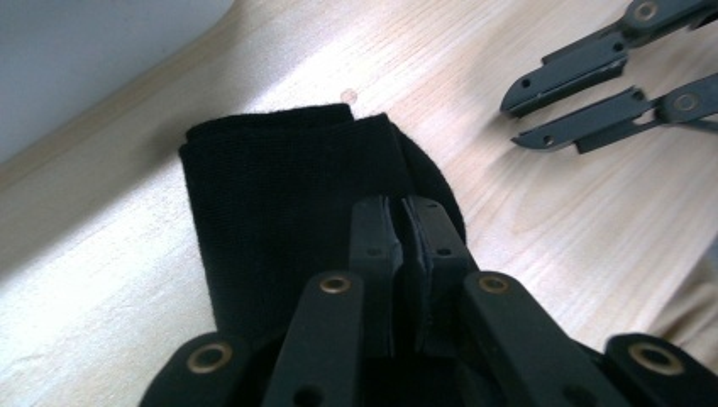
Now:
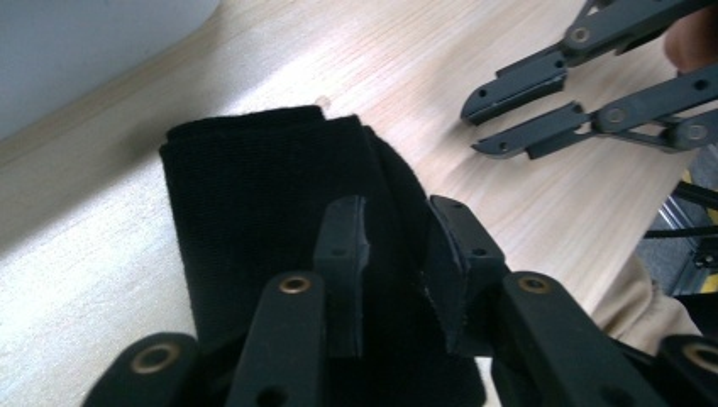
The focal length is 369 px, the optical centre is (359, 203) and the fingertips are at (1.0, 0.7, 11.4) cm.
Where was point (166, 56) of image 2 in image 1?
[187, 53]
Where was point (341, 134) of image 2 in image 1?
[369, 134]
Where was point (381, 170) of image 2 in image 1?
[408, 169]
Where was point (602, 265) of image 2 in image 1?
[664, 269]
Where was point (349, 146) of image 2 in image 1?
[377, 146]
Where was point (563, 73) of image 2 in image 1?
[622, 58]
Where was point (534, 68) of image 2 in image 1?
[587, 53]
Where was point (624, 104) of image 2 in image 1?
[696, 88]
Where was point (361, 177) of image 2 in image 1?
[388, 176]
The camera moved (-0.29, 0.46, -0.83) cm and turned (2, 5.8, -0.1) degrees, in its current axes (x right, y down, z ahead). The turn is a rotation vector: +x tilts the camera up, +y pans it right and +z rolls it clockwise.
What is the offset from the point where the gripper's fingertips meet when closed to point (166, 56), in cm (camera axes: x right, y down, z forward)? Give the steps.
In image 1: (187, 53)
Lens distortion: small
With the camera's turn undone = (187, 53) rotated by (-2, -5.8, 0.1) degrees = (142, 60)
Disparity in x = 142 - 166 = -24 px
Pixels from centre = 142 - 359 = -217 px
Depth = (focal length * move right - pixels from centre * move ahead) / disparity = (369 * (-0.29) - (-217) * (-0.83)) / (-24) = (-107.01 - 180.11) / (-24) = -287.12 / (-24) = 12.0 cm
Right of the camera = (x - centre x) * depth / focal length = (166 - 359) * 12.0 / 369 = -6.3 cm
Down from the camera = (y - centre y) * depth / focal length = (56 - 203) * 12.0 / 369 = -4.8 cm
Offset = (right, down, depth) - fingertips = (-6.3, -4.8, 12.0) - (1.0, 0.7, 11.4) = (-7.3, -5.5, 0.6) cm
Between the fingers? no
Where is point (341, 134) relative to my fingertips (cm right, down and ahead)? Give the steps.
In image 1: (369, 134)
Lens distortion: small
With the camera's turn undone = (369, 134) rotated by (-2, -5.8, 0.1) degrees = (332, 147)
Disparity in y = 147 - 134 = 13 px
Pixels from centre = 147 - 203 = -56 px
Depth = (focal length * move down - pixels from centre * move ahead) / disparity = (369 * 0.46 - (-56) * (-0.83)) / 13 = (169.74 - 46.48) / 13 = 123.26 / 13 = 9.5 cm
Right of the camera = (x - centre x) * depth / focal length = (341 - 359) * 9.5 / 369 = -0.5 cm
Down from the camera = (y - centre y) * depth / focal length = (134 - 203) * 9.5 / 369 = -1.8 cm
Offset = (right, down, depth) - fingertips = (-0.5, -1.8, 9.5) - (1.0, 0.7, 11.4) = (-1.5, -2.5, -1.9) cm
Between the fingers? no
